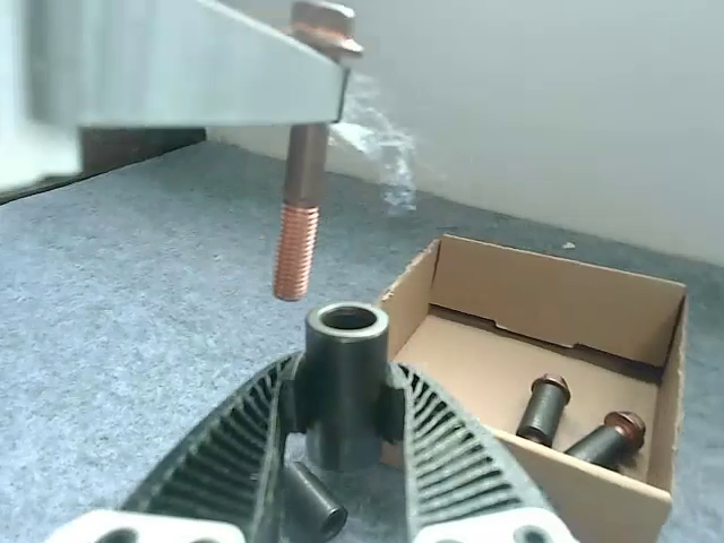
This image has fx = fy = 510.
(1) For this photo, is the point at column 473, row 476 or the sleeve near column 345, row 386 closer to the camera?
Solution: The point at column 473, row 476.
(2) The point at column 379, row 239 vs the point at column 296, row 100: how much deeper into the scene is the first?
Solution: 366 mm.
(3) how far away is the point at column 566, row 261 from the camera in this shot
Solution: 316 mm.
(4) checking depth order, the point at column 37, row 222 or the point at column 644, row 222 nearer the camera?
Solution: The point at column 644, row 222.
